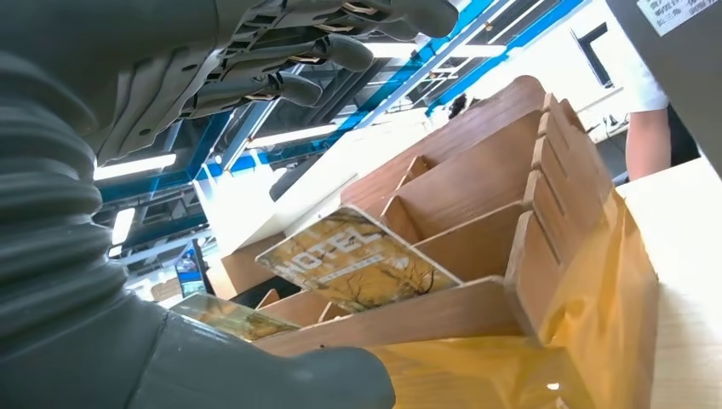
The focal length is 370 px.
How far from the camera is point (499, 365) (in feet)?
0.352

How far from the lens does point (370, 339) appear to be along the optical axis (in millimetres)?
144

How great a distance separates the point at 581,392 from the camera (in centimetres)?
9.6

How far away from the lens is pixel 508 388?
10.8cm

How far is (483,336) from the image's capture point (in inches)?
4.25

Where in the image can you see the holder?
[503, 213]

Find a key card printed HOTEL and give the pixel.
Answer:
[352, 261]
